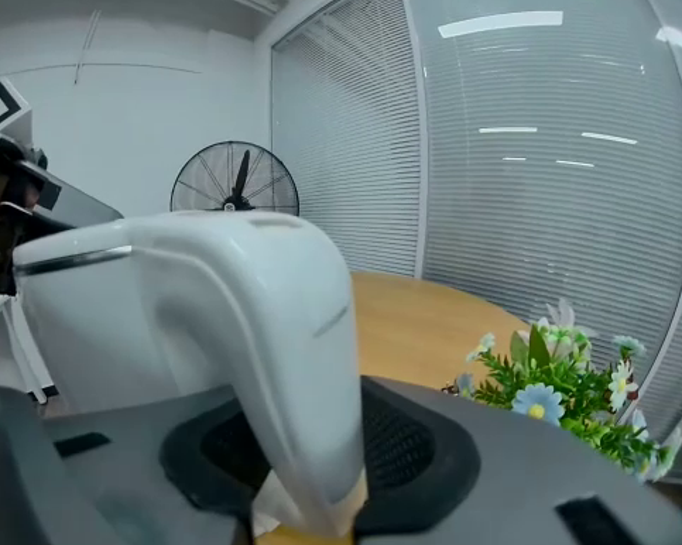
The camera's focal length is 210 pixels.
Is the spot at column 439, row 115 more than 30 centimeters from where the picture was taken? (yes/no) Yes.
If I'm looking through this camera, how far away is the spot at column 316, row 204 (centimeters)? ~117.3 centimeters.
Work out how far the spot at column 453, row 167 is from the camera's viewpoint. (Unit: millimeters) ~709 millimeters.
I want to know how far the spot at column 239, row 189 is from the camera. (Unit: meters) ~1.031 meters.
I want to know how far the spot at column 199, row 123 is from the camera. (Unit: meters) ~1.003 meters.
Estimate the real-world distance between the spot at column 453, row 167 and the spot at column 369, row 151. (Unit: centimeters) ~39.1 centimeters.
